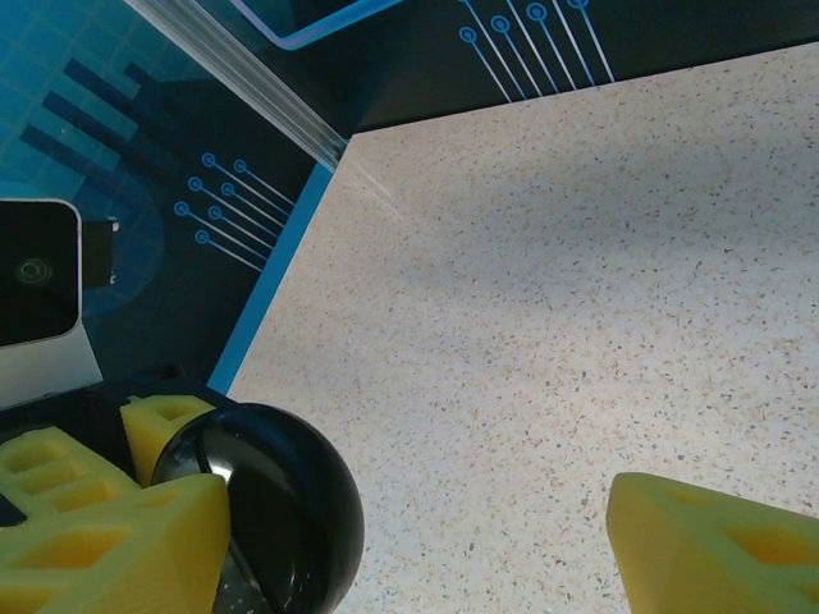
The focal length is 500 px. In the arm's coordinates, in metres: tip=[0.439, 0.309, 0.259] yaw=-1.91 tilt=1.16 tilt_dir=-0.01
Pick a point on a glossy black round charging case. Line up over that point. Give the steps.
Glossy black round charging case: pixel (274, 512)
Going straight down, the gripper lands at: (700, 591)
Gap right in the image ≈ -0.023 m
Gap up in the image ≈ -0.002 m
Image right, in the arm's axes = (cos(yaw), sin(yaw)) = (cos(-1.91), sin(-1.91)) = (-0.333, -0.943)
Image up, in the arm's axes = (-sin(yaw), cos(yaw)) = (0.943, -0.333)
Move = gap right × image right + gap up × image up = -0.023 × (-0.333, -0.943) + (-0.002) × (0.943, -0.333) = (0.006, 0.022) m
New position = tip + move = (0.439, 0.309) + (0.006, 0.022) = (0.445, 0.331) m
Distance to move = √(0.006² + 0.022²) = 0.023 m
Lined up to begin with (within 0.02 m)? 0.023 ≥ 0.02, so no
